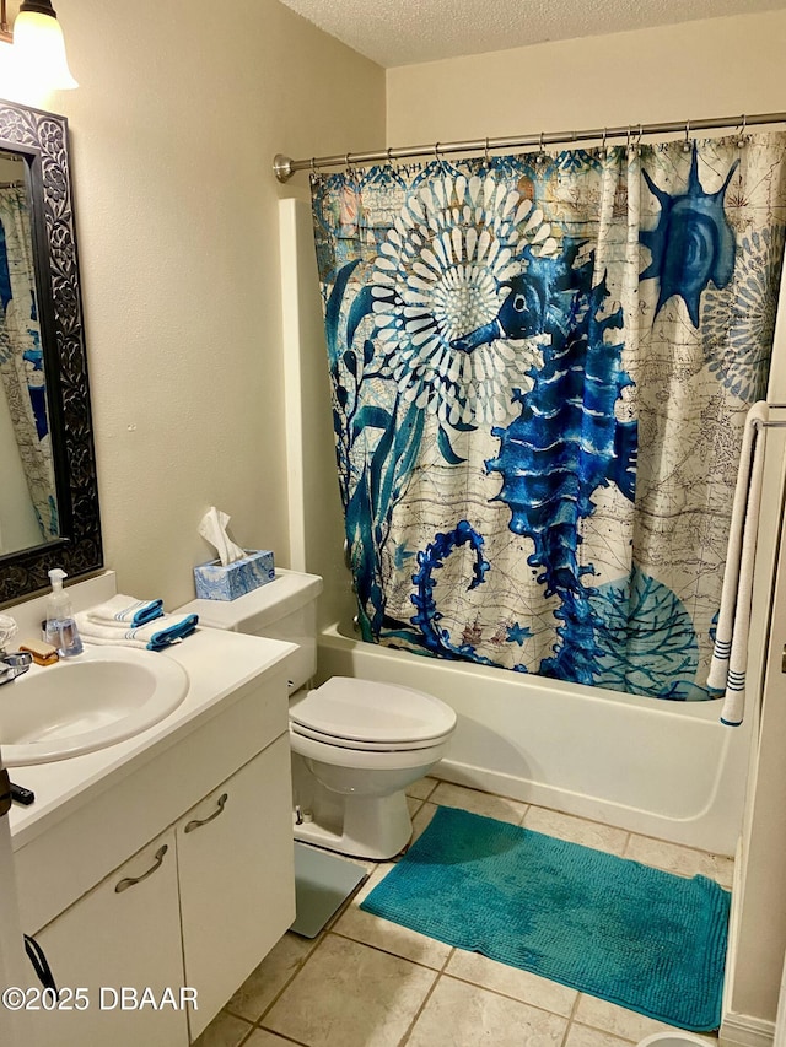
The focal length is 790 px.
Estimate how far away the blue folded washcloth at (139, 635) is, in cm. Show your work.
Edges: (78, 629), (197, 628)
Actual size ≈ 26.4 cm
Size in the image = √((197 - 78)² + (629 - 628)²) = 119 px
Depth = focal length × actual size / size in the image = 790 × 26.4 / 119 = 175.3 cm
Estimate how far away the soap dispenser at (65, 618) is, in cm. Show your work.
Edges: (49, 570), (70, 657)
Actual size ≈ 19.0 cm
Size in the image = √((70 - 49)² + (657 - 570)²) = 89 px
Depth = focal length × actual size / size in the image = 790 × 19.0 / 89 = 168.7 cm
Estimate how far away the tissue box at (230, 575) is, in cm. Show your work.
Edges: (194, 588), (274, 567)
Actual size ≈ 23.0 cm
Size in the image = √((274 - 194)² + (588 - 567)²) = 83 px
Depth = focal length × actual size / size in the image = 790 × 23.0 / 83 = 218.9 cm
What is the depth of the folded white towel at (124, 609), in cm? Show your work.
Edges: (94, 607), (163, 615)
Actual size ≈ 16.0 cm
Size in the image = √((163 - 94)² + (615 - 607)²) = 69 px
Depth = focal length × actual size / size in the image = 790 × 16.0 / 69 = 183.2 cm
